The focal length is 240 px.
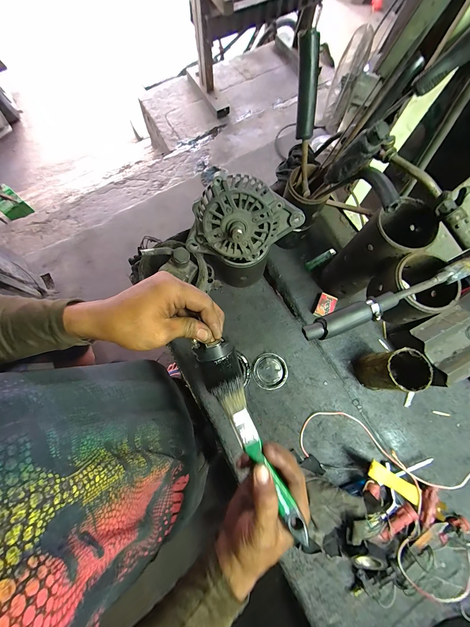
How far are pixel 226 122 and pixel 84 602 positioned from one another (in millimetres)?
2740

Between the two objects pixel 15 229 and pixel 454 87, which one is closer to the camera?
pixel 454 87

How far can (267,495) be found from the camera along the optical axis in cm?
24.0

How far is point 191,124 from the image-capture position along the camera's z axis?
2.167 meters

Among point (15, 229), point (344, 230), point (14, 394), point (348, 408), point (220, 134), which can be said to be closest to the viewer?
point (14, 394)

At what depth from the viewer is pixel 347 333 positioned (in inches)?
21.47

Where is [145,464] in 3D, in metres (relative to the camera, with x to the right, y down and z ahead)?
(-0.107, 0.180, 0.292)

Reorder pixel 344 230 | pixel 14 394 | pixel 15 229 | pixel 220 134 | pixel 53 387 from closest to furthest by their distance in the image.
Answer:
pixel 14 394
pixel 53 387
pixel 344 230
pixel 15 229
pixel 220 134

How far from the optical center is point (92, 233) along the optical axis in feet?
5.177

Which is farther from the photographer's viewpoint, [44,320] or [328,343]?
[328,343]

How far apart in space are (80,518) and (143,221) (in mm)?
1746

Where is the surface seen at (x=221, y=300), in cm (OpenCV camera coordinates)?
(-3.2, -3.0, 57.5)

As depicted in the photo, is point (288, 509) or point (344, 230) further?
point (344, 230)

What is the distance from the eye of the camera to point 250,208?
37.1 cm

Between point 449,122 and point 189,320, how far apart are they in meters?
0.481

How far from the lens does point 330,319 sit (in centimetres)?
31.1

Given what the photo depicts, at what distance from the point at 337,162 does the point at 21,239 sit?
2378mm

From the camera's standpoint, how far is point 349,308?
1.029 ft

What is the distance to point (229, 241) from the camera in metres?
0.412

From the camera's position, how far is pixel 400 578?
1.362 feet

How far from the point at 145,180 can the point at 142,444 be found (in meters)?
2.213

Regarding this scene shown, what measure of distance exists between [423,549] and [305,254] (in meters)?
0.597

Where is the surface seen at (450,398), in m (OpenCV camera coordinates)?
(0.455, 0.179, 0.516)
